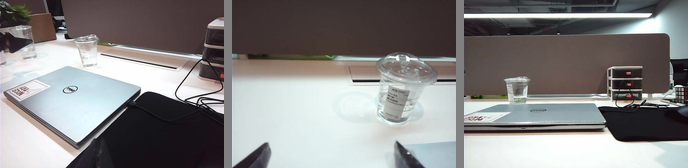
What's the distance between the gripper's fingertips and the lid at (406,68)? 197 mm
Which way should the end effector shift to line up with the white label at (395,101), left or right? right
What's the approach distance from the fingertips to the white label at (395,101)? 148 mm
